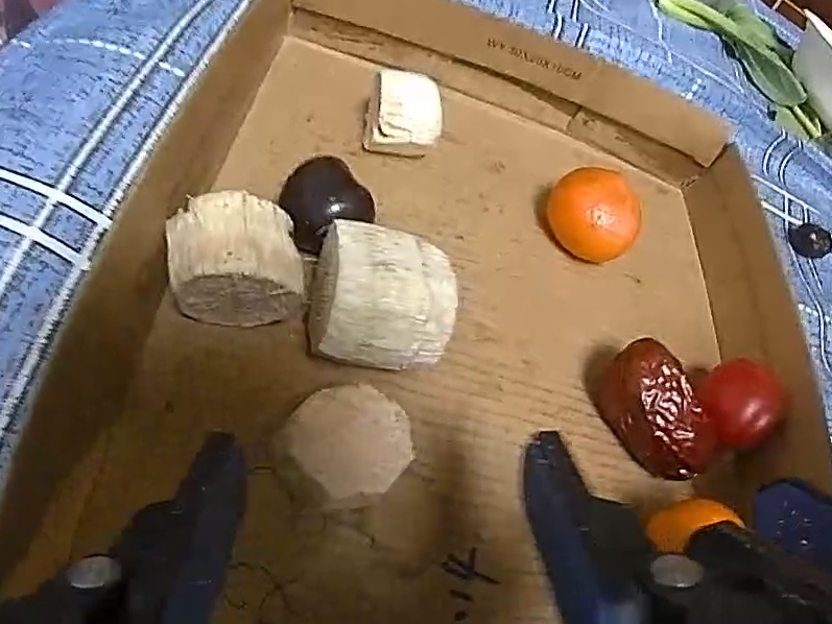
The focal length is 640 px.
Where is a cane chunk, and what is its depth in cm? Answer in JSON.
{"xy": [346, 447], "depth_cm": 13.4}
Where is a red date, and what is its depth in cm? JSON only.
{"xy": [659, 407], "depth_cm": 16.5}
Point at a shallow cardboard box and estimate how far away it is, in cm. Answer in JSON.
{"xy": [493, 65], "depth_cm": 24.7}
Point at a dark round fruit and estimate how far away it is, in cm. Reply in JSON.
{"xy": [326, 198], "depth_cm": 17.2}
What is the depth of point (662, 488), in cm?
17.4
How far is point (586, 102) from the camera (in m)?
0.253
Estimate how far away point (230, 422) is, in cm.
14.7
